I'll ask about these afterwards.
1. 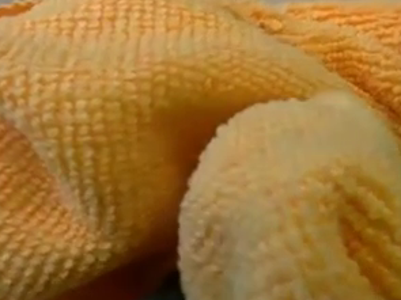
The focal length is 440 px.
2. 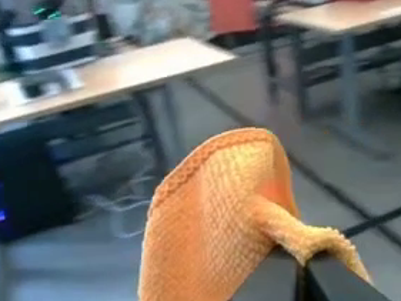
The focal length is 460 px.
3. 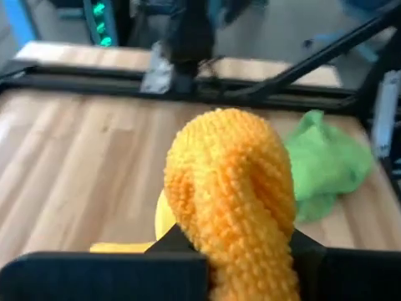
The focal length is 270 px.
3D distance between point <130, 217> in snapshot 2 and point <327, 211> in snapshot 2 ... 121.4 cm
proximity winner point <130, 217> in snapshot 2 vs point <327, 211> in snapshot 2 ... point <327, 211> in snapshot 2
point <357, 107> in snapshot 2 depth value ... 330.8 cm
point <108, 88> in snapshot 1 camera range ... 7.1 cm
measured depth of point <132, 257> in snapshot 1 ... 7.8 cm
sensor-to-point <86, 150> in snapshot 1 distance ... 7.0 cm
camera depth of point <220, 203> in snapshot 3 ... 6.4 cm
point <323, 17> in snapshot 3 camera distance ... 280.9 cm
